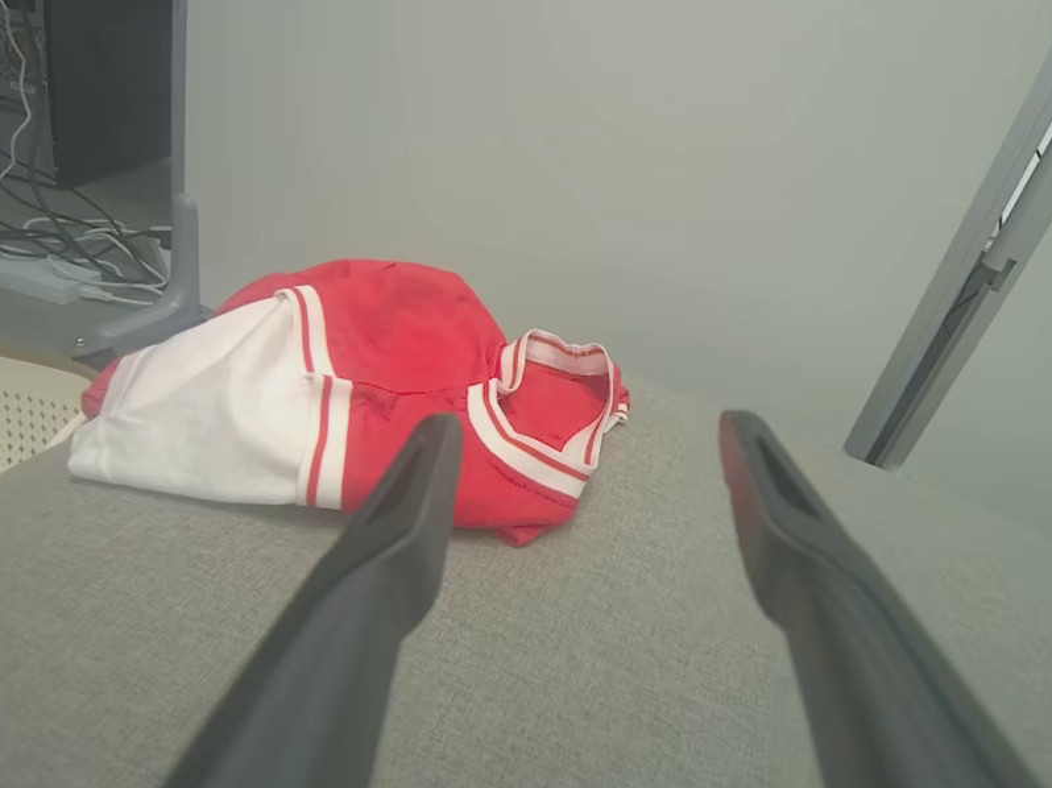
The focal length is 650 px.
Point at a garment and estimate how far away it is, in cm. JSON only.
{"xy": [264, 411], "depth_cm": 26.8}
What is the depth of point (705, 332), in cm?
74.0
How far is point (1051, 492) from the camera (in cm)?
69.9
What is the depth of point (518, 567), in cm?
27.0
